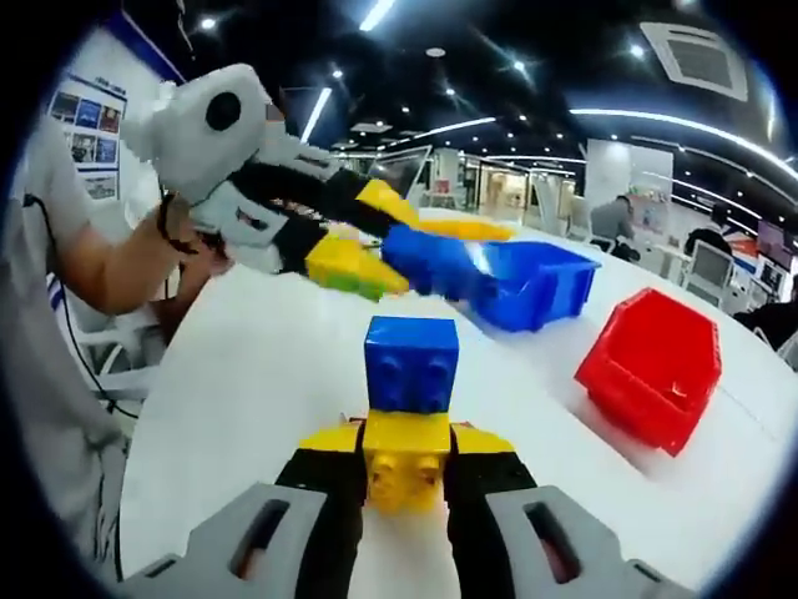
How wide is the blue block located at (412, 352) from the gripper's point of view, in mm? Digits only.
31
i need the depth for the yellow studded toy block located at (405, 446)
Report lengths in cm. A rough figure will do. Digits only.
8
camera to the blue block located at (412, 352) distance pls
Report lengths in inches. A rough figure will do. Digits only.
3
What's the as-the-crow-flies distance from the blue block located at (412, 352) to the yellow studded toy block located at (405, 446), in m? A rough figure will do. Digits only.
0.03
